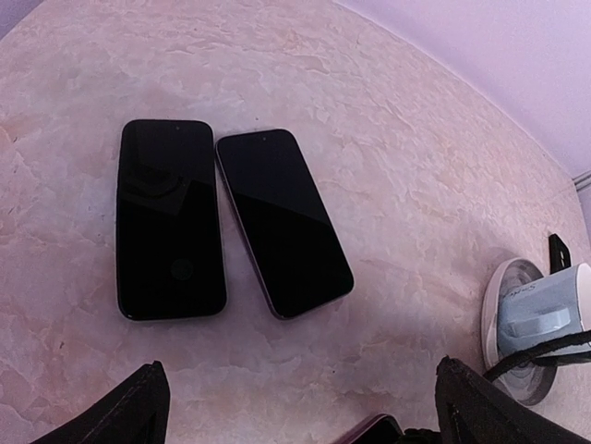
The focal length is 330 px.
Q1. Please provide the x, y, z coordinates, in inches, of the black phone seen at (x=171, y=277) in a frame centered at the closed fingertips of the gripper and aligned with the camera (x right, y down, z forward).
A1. (-3.2, -0.6, 4.0)

